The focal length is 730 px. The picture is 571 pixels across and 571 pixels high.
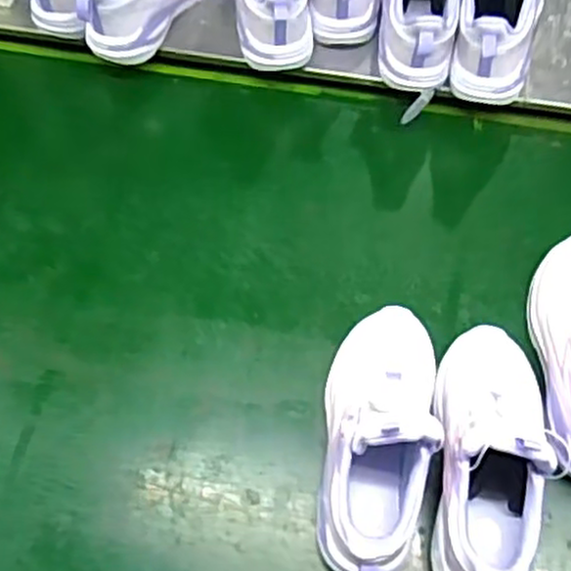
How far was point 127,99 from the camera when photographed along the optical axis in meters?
0.805

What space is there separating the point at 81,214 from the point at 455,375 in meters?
0.403

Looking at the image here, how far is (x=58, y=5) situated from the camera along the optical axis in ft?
2.418

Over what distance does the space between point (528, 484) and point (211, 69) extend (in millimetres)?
533

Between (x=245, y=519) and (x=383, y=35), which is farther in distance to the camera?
(x=383, y=35)

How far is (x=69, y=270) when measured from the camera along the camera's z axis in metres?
0.707

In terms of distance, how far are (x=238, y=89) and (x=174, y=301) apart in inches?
10.33

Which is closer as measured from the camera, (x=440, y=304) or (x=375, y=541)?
(x=375, y=541)

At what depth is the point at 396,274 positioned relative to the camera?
0.693 m

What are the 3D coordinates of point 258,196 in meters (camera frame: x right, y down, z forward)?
(-0.027, -0.091, 0.739)

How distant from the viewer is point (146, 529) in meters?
0.594

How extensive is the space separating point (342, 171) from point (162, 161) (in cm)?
19.6

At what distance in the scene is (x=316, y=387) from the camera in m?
0.630

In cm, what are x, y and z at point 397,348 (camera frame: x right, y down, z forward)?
(9.1, 5.1, 58.8)

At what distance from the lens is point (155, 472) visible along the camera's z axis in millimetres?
612

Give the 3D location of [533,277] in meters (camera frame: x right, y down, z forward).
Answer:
(0.228, -0.008, 0.665)

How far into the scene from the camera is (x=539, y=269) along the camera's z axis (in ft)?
2.163

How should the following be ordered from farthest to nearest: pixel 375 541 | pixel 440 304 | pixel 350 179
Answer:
pixel 350 179 → pixel 440 304 → pixel 375 541

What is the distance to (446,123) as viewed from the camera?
75.6cm

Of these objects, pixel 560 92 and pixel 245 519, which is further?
pixel 560 92

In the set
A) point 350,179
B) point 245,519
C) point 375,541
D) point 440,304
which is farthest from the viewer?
point 350,179

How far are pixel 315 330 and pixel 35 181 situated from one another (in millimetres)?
341

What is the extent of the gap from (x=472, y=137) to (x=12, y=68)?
0.531 meters
